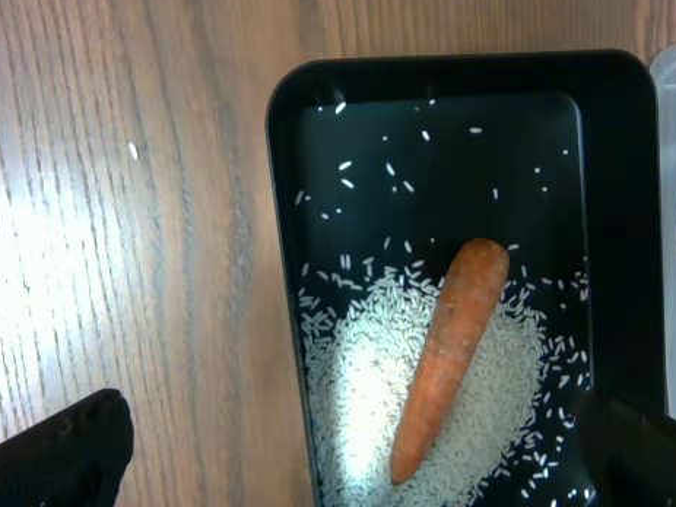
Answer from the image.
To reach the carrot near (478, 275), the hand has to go right.
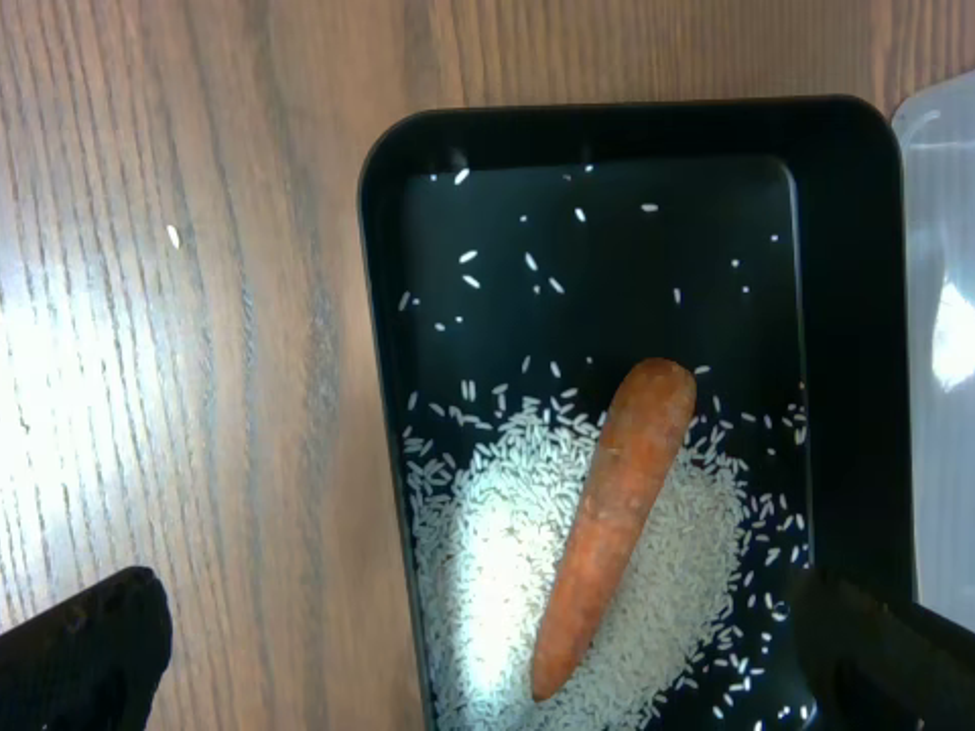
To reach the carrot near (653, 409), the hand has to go right.
